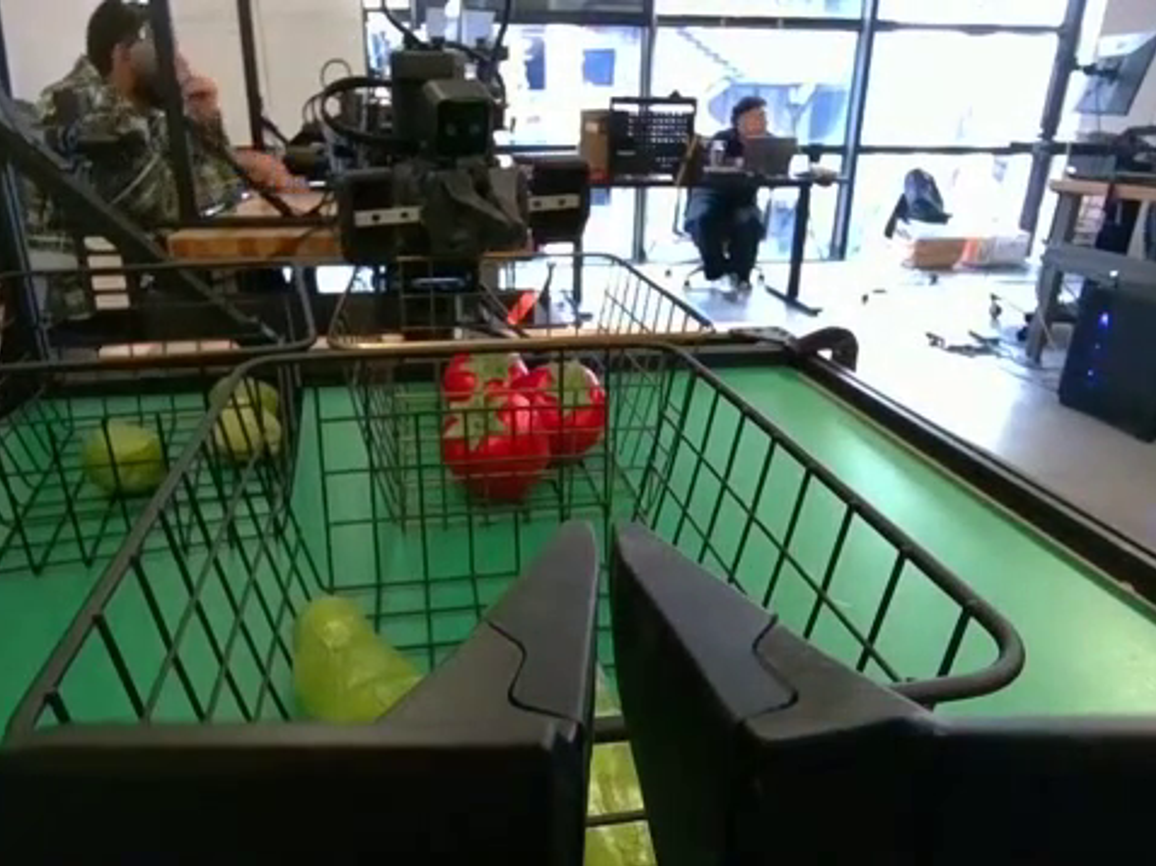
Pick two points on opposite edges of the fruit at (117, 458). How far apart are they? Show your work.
True size ≈ 5.3 cm
Endpoints: (83, 458), (163, 458)
Apparent size = 163 − 83 = 80 px
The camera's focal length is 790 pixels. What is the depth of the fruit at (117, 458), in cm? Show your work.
Depth = focal length × true size / apparent size = 790 × 5.3 / 80 = 52.3 cm
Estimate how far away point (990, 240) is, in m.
4.089
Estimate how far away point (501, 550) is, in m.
0.459
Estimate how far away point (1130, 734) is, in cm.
3.5
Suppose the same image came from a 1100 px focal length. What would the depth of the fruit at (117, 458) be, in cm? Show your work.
Depth = focal length × true size / apparent size = 1100 × 5.3 / 80 = 72.9 cm
